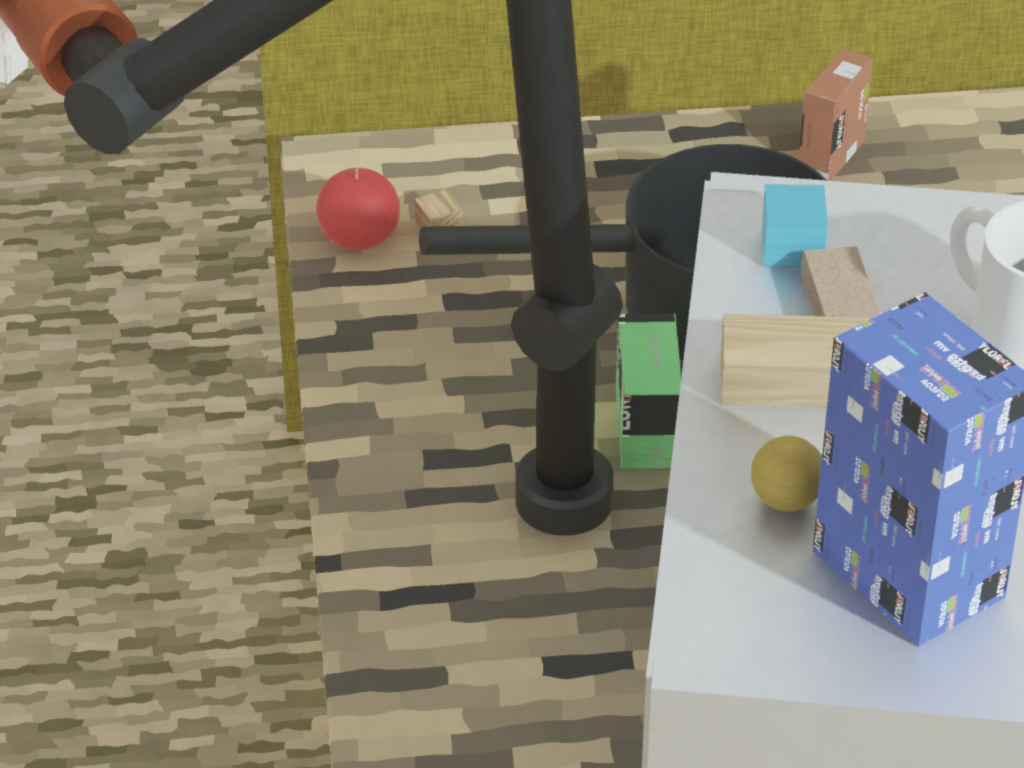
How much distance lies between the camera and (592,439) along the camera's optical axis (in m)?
2.09

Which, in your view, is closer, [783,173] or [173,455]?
[783,173]

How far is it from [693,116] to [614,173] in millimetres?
107

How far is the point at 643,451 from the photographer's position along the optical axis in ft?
7.08

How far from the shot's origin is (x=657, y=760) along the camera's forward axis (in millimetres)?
1570

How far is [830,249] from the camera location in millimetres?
1773

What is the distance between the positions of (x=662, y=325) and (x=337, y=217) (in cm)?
30.8

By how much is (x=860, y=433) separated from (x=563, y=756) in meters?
0.52

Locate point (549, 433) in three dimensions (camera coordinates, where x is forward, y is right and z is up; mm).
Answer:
(2068, 27, -36)

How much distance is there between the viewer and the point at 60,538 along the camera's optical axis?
297.9cm

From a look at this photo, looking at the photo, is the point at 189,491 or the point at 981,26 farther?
the point at 189,491

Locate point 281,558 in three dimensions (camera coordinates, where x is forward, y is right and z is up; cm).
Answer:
(295.7, -23.7, -18.0)

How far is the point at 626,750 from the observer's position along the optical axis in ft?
6.44

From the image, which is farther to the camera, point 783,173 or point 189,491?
point 189,491

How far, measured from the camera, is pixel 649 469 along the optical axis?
2.17m

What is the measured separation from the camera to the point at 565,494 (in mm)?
2099

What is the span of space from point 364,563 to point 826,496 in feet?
1.96

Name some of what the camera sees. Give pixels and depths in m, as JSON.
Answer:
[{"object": "block", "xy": [437, 210], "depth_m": 2.354}]
